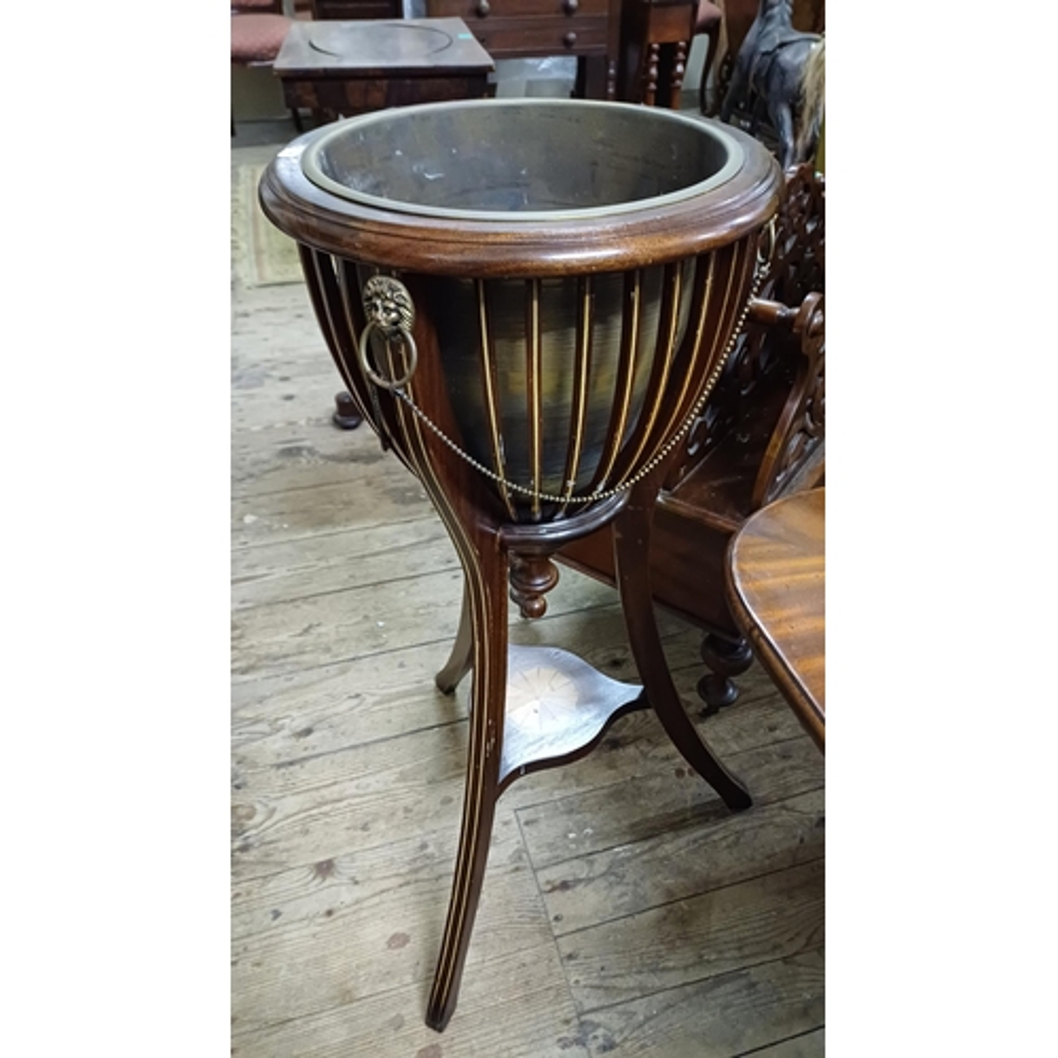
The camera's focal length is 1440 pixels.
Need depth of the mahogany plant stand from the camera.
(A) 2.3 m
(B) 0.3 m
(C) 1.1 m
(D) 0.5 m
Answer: (C)
